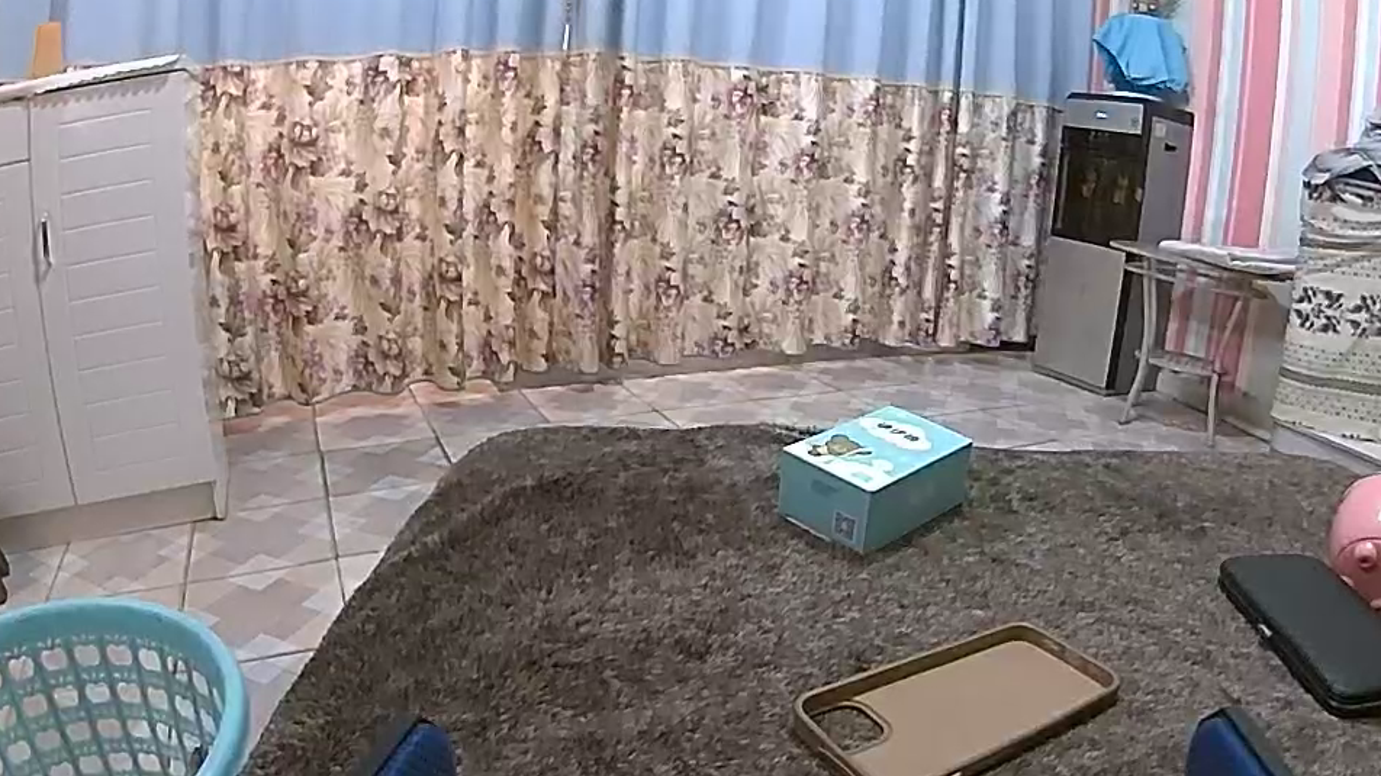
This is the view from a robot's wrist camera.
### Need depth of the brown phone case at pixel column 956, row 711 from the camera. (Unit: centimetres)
39.0cm

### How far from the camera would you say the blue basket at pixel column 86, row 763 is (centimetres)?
38.1cm

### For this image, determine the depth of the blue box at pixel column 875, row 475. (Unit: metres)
0.524m

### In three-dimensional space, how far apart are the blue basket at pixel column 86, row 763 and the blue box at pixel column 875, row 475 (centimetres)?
51.7cm

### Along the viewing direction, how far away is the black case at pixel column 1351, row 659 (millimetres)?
407mm

